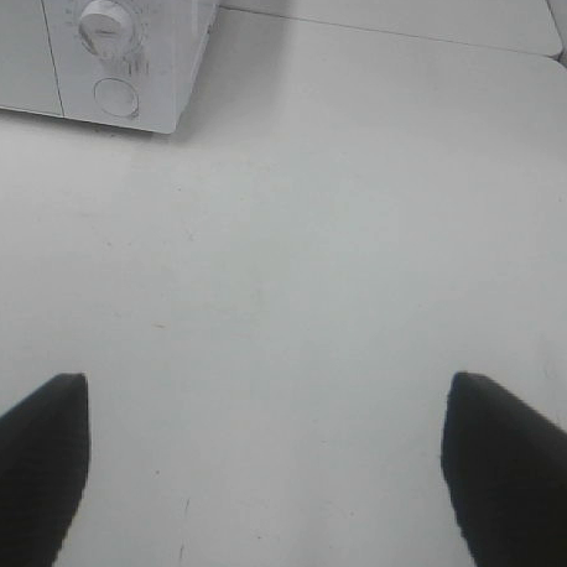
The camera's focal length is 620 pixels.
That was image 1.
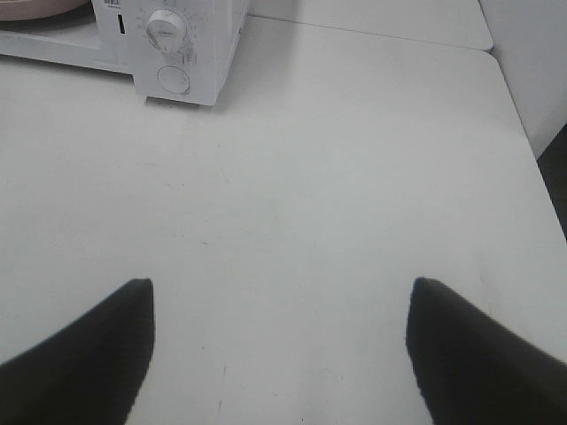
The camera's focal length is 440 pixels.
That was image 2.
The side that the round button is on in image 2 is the left.
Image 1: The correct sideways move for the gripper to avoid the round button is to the right.
